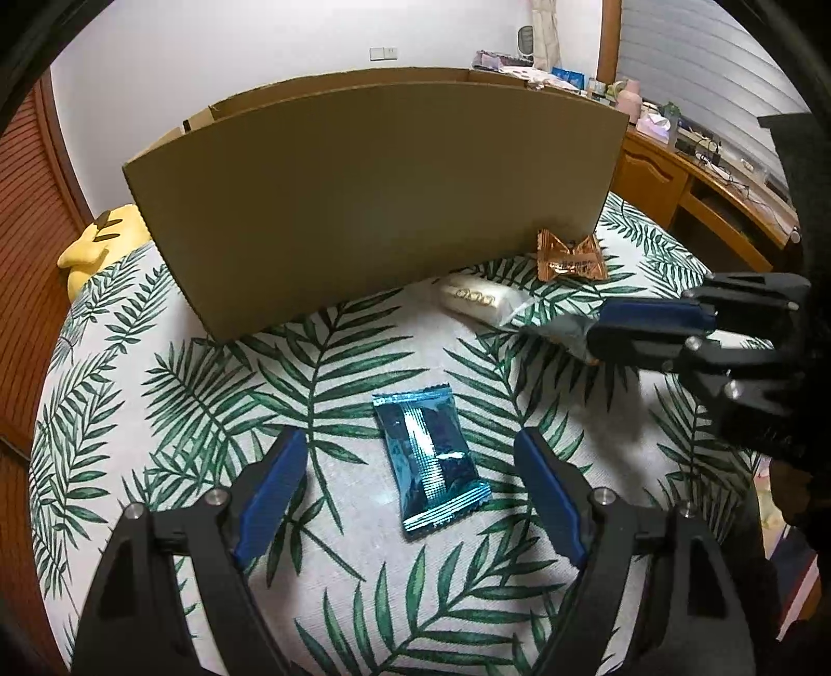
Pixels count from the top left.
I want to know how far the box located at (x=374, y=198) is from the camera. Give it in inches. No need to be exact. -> Roughly 6 inches.
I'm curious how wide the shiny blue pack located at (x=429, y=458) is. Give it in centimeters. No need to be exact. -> About 3 centimeters, judging by the image.
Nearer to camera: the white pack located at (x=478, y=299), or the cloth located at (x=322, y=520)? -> The cloth sits closer.
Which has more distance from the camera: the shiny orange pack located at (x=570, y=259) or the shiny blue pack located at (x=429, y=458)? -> My answer is the shiny orange pack.
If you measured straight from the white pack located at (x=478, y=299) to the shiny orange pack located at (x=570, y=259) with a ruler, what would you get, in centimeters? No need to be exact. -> 8 centimeters
